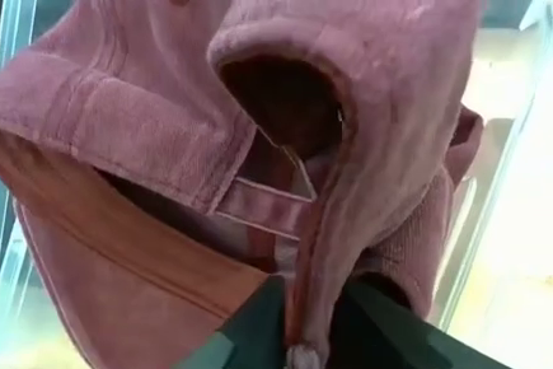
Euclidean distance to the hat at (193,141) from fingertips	2.5 inches
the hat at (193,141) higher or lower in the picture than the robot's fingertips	higher
